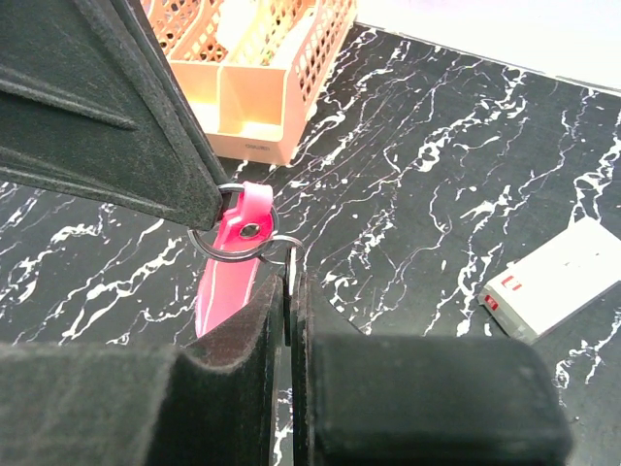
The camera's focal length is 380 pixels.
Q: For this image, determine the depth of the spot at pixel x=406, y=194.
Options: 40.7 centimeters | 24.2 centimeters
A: 40.7 centimeters
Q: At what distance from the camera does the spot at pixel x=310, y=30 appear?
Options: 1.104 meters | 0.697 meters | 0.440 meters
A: 0.440 meters
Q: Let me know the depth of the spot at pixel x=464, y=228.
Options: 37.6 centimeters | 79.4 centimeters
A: 37.6 centimeters
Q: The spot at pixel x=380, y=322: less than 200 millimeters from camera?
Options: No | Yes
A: No
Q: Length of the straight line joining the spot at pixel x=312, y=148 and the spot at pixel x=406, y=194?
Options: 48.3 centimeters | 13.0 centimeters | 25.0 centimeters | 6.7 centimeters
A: 13.0 centimeters
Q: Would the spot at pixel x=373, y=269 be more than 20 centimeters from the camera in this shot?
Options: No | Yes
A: Yes
